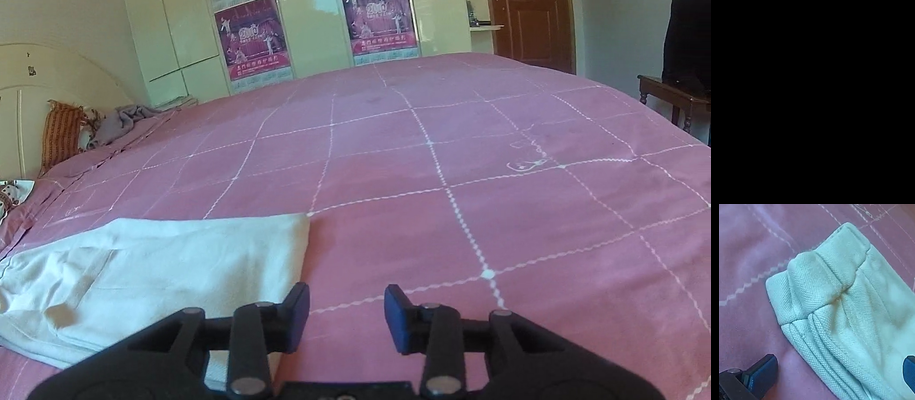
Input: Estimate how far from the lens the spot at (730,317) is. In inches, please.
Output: 5.8 in
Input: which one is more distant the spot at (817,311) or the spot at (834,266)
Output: The spot at (834,266)
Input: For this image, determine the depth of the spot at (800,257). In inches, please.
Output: 6.5 in
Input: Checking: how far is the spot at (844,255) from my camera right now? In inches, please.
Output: 8.1 in
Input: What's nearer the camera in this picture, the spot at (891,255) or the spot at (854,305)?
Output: The spot at (854,305)
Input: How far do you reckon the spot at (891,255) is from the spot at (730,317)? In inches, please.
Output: 14.6 in
